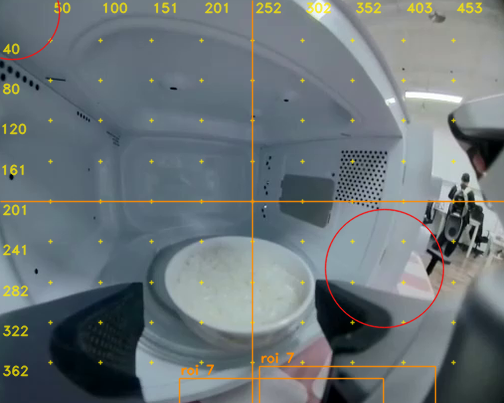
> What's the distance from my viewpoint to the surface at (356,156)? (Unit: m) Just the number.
0.163
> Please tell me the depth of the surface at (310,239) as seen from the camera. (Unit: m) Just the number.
0.228
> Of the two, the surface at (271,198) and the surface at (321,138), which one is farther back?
surface at (271,198)
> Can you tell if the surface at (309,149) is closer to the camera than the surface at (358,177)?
no
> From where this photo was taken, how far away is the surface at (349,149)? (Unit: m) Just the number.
0.170
